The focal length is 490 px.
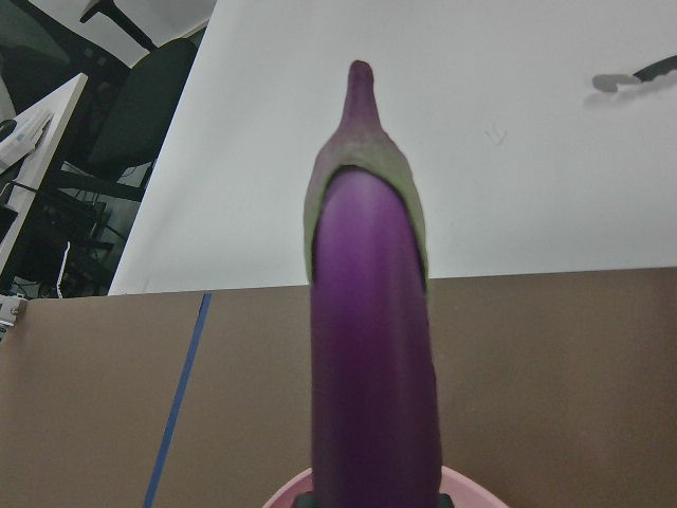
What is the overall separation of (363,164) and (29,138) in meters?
1.442

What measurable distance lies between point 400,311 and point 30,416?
1.790ft

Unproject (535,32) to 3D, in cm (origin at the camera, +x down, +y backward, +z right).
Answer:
(-20.2, -44.2, 17.8)

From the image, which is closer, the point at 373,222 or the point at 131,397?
the point at 373,222

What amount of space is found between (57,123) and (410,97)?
1.155m

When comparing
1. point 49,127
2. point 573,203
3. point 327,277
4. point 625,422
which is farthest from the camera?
point 49,127

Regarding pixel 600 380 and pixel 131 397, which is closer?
pixel 600 380

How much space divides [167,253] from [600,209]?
53.7 centimetres

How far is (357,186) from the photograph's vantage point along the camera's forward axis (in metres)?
0.124

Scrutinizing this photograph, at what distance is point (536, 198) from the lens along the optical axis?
0.377 m

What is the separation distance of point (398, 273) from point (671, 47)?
37.2 cm

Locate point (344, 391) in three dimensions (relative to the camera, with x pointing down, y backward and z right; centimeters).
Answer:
(2.9, -10.6, 0.1)

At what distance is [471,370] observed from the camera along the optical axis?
0.249m

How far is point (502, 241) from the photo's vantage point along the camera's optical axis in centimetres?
37.9

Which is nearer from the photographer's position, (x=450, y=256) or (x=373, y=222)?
(x=373, y=222)

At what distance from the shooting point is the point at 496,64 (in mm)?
455

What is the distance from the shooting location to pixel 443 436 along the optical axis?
24.6cm

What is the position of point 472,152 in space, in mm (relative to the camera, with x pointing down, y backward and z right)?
(-91, -431, 117)

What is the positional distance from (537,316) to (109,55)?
2.226 meters

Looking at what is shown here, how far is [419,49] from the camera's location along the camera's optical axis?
1.737ft

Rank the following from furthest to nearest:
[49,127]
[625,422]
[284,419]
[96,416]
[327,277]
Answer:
[49,127]
[96,416]
[284,419]
[625,422]
[327,277]

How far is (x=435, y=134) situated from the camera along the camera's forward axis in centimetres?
46.6

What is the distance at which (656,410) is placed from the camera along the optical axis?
196mm
